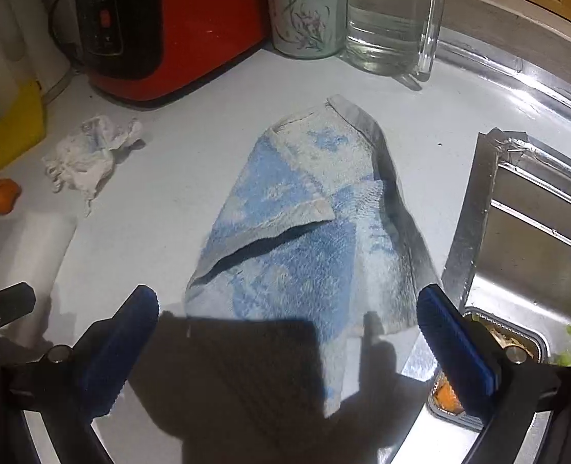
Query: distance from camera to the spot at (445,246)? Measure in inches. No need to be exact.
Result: 7in
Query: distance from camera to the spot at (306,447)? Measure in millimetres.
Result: 125mm
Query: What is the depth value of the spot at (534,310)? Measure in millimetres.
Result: 317mm
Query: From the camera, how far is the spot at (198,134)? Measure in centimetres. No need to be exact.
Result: 24cm
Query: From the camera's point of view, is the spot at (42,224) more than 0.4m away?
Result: Nope
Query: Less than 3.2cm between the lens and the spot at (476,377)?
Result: Nope
